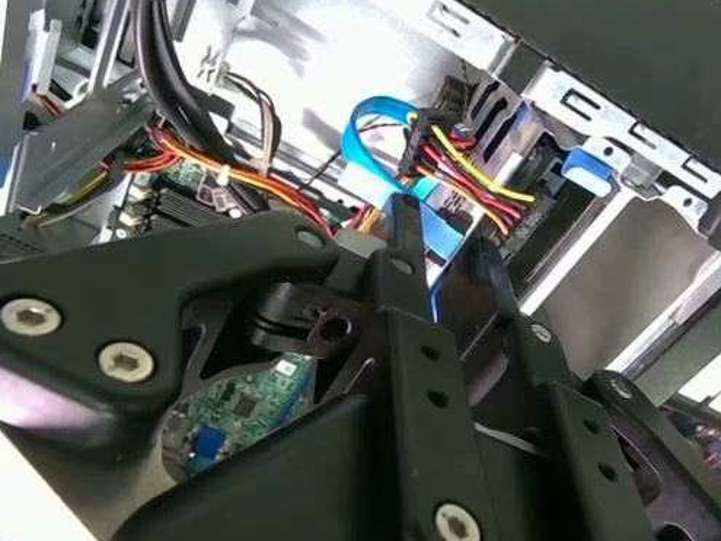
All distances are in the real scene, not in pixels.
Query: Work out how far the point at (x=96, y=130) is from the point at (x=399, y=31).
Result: I get 0.163 metres.
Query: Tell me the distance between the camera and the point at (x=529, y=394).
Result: Maybe 0.104 metres.
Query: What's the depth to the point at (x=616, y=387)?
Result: The point at (x=616, y=387) sits about 0.116 metres away.
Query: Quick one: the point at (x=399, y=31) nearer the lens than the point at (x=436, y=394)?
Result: no
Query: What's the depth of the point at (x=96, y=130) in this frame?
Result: About 0.263 metres from the camera.
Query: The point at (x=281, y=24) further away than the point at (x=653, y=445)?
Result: yes
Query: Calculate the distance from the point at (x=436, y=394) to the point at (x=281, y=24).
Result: About 0.287 metres apart.
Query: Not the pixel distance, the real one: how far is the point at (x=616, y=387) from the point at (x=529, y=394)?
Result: Close to 0.025 metres.
